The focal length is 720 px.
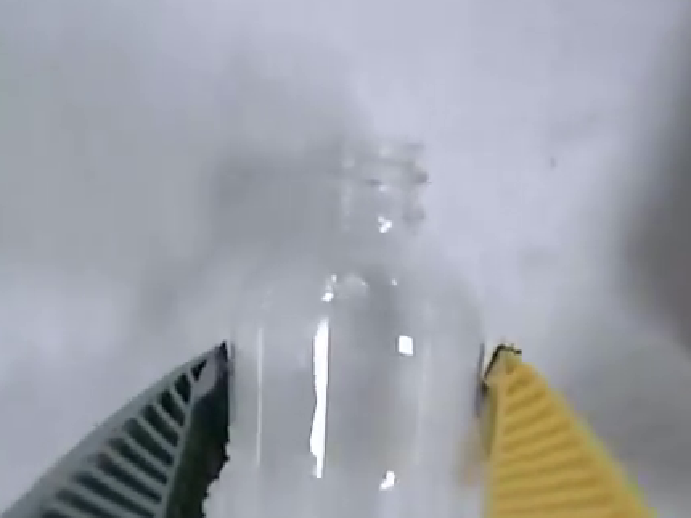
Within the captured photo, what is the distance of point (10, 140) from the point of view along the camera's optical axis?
13.4 centimetres

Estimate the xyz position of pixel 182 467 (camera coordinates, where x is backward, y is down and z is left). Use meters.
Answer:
(-0.100, 0.029, 0.023)

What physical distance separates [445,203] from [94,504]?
0.084 metres

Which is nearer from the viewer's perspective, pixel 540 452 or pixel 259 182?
pixel 540 452

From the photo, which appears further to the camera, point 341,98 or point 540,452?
point 341,98

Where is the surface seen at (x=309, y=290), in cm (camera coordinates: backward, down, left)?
(-13.7, 0.6, 0.7)

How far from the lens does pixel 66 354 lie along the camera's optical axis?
144 mm

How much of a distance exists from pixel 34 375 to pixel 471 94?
0.103 m

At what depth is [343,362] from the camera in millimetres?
139

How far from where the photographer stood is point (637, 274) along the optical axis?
5.83 inches

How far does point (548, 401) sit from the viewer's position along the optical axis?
0.377 feet

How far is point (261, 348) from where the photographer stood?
0.451ft

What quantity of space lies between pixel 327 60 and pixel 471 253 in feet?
0.152

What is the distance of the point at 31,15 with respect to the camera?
0.130m

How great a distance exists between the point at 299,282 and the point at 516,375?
4.2 centimetres

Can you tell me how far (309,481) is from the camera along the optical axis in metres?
0.144

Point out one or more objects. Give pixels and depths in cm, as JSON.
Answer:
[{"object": "open bottle", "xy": [347, 422], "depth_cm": 14.1}]
